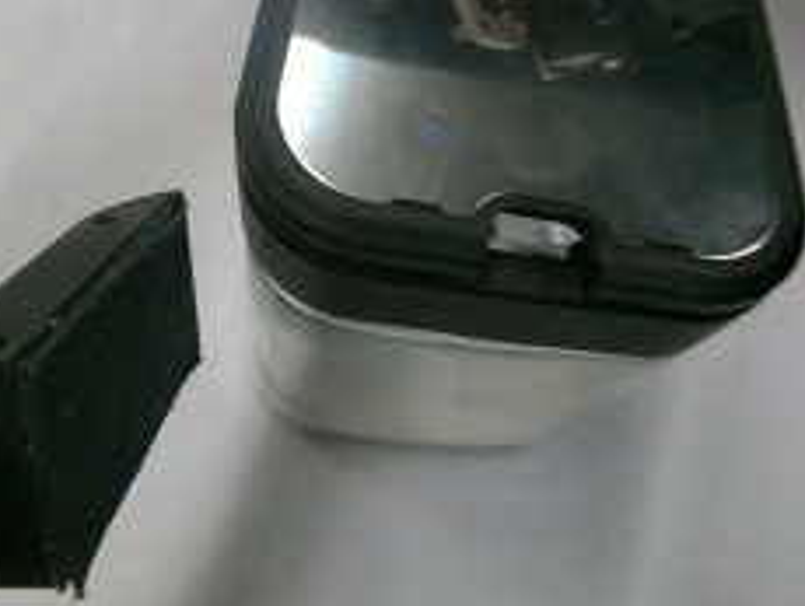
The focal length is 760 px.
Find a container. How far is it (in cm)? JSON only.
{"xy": [516, 169], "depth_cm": 9.4}
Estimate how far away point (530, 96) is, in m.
0.100
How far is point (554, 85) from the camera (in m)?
0.102
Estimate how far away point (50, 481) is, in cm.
6.8
